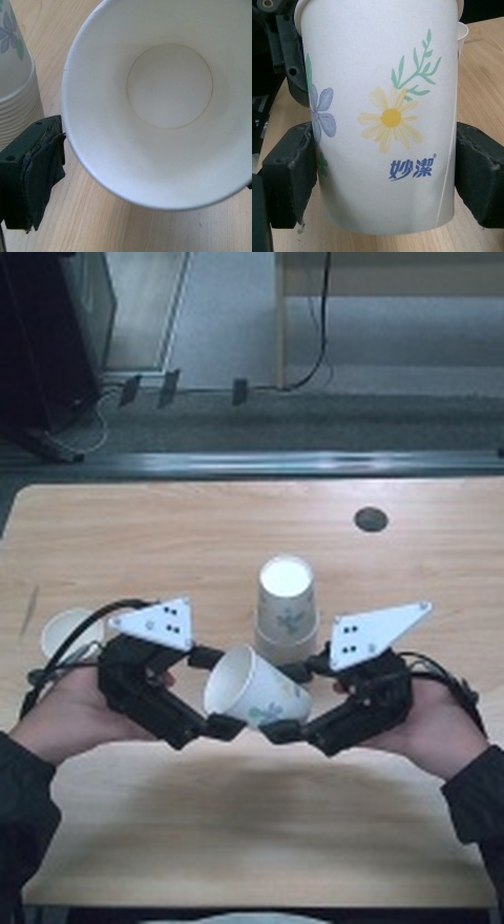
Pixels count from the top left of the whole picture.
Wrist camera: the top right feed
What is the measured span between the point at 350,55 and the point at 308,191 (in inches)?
1.97

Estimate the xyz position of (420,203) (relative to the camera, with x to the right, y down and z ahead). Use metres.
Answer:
(0.015, 0.027, 0.082)

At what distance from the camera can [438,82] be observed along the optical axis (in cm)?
7.6

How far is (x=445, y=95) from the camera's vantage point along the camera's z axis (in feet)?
0.257

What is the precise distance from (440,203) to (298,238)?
0.597 feet

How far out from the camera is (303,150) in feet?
0.251

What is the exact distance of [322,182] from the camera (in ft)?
0.296

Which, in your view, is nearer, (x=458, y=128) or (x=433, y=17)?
(x=433, y=17)

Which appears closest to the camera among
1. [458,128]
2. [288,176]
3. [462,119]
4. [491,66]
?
[288,176]

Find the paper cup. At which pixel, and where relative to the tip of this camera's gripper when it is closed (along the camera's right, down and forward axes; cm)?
[380, 112], offset (0.0, -1.1, -3.8)

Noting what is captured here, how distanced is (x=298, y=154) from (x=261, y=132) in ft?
1.103

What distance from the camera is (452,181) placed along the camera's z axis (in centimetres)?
8.8

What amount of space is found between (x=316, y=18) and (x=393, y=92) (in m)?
0.036

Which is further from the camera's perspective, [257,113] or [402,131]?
[257,113]

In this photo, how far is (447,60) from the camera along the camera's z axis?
7.7cm

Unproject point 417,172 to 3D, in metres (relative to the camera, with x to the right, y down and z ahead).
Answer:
(0.013, 0.016, 0.079)

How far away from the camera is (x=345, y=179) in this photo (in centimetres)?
8.1

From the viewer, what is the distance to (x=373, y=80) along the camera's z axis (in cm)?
7.2
